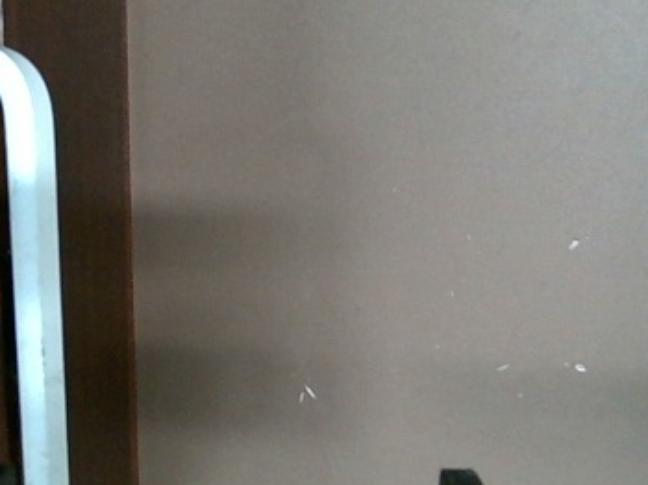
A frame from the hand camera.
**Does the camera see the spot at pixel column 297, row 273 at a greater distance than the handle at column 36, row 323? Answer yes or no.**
Yes.

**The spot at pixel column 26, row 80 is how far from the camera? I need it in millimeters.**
Around 169 millimeters.

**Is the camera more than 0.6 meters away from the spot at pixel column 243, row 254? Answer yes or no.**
No.

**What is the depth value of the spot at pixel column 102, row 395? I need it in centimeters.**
Around 30.6 centimeters.

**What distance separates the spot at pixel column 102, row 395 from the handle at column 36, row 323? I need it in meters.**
Around 0.139 meters.

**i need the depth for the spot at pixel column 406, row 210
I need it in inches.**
Around 12.6 inches.

